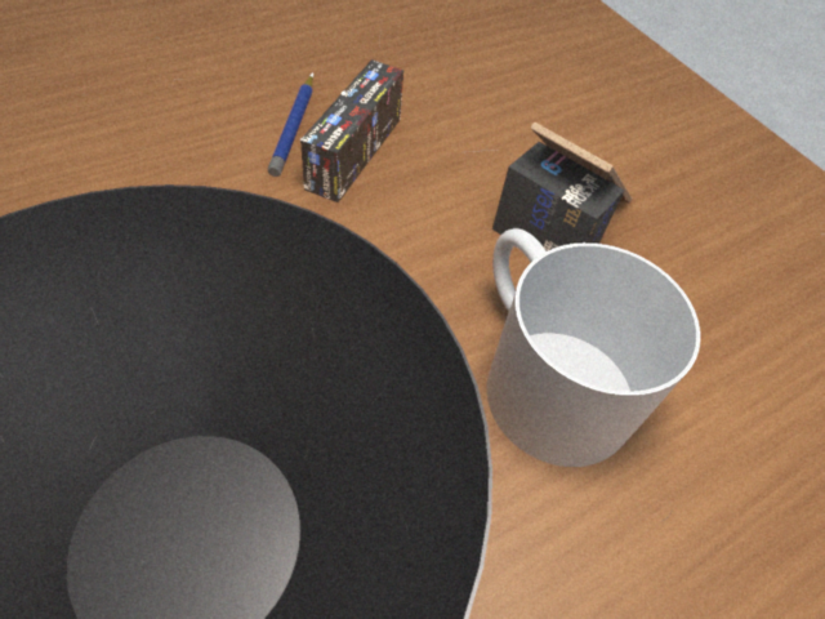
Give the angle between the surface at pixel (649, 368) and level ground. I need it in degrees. 89
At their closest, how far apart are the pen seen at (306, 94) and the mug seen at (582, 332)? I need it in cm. 17.5
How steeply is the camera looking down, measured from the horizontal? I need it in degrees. 54
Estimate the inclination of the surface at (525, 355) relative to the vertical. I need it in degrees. 0
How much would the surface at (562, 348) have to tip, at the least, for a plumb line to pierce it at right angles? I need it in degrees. 0
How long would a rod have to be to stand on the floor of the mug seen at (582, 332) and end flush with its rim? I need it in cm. 8.0
